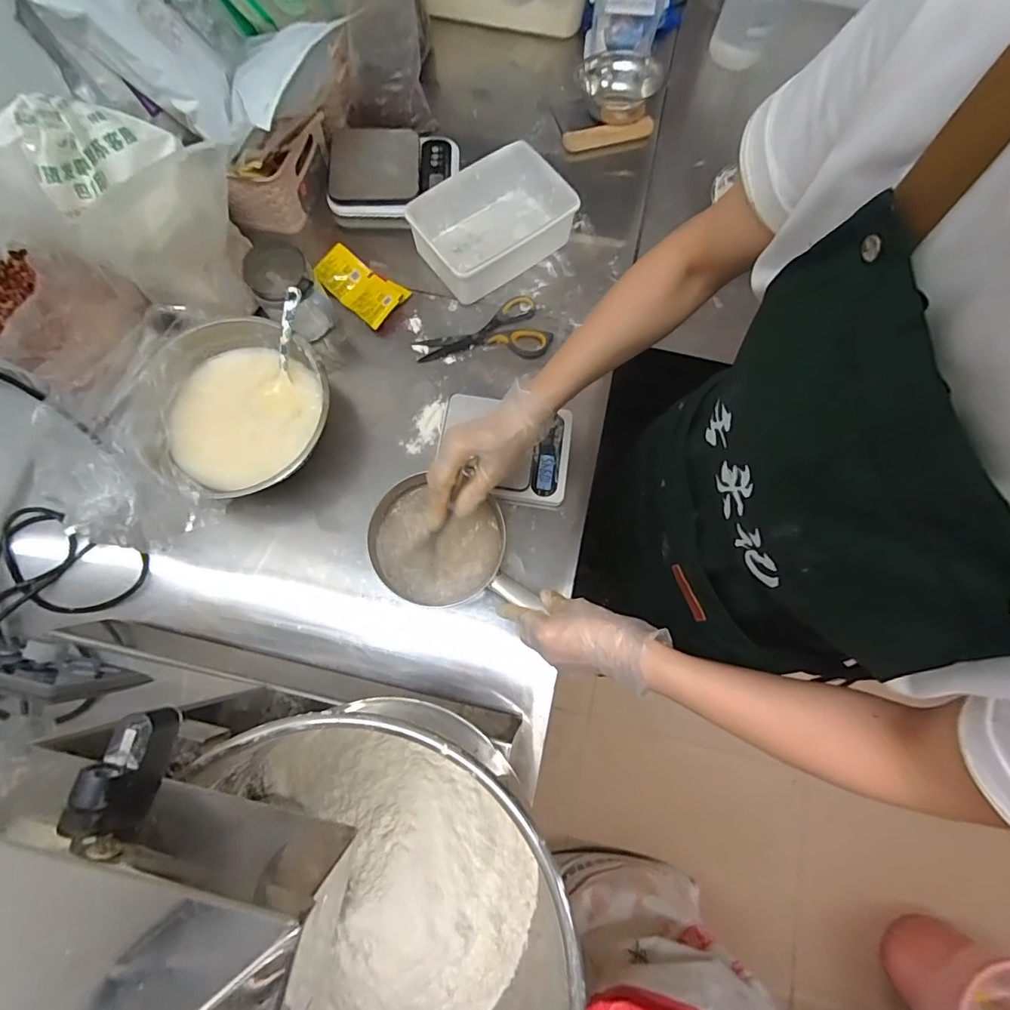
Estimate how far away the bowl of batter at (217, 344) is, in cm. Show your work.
Opposite edges: (232, 317), (232, 499)
True size ≈ 23.7 cm
Apparent size = 499 - 317 = 182 px
Focal length ≈ 480 px
Depth = focal length * true size / apparent size = 480 * 23.7 / 182 = 62.5 cm
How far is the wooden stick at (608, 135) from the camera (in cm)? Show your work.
Opposite edges: (562, 144), (654, 125)
True size ≈ 15.5 cm
Apparent size = sqrt((654 - 562)^2 + (144 - 125)^2) = 94 px
Depth = focal length * true size / apparent size = 480 * 15.5 / 94 = 79.1 cm
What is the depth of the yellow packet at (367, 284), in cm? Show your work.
Opposite edges: (324, 255), (392, 312)
True size ≈ 13.3 cm
Apparent size = sqrt((392 - 324)^2 + (312 - 255)^2) = 89 px
Depth = focal length * true size / apparent size = 480 * 13.3 / 89 = 71.7 cm
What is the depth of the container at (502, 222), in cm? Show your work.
Opposite edges: (426, 264), (564, 179)
True size ≈ 24.1 cm
Apparent size = sqrt((564 - 426)^2 + (264 - 179)^2) = 162 px
Depth = focal length * true size / apparent size = 480 * 24.1 / 162 = 71.4 cm
